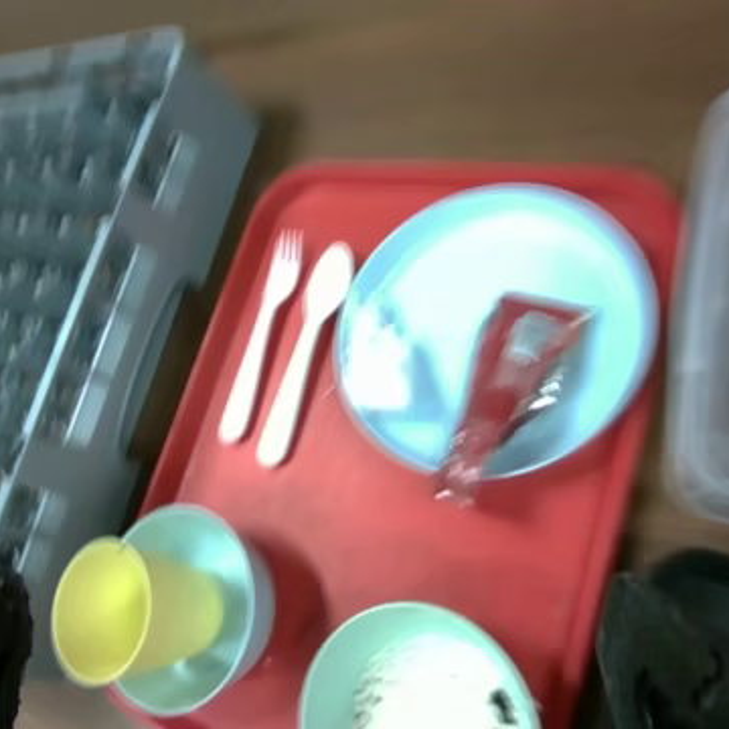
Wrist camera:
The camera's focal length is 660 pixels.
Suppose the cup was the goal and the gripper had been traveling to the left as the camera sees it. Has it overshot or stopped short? stopped short
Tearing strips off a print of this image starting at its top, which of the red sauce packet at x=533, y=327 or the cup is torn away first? the red sauce packet
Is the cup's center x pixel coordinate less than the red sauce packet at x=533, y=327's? yes
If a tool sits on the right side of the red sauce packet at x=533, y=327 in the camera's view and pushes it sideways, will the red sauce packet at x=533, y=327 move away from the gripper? no
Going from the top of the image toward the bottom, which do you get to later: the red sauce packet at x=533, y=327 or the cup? the cup
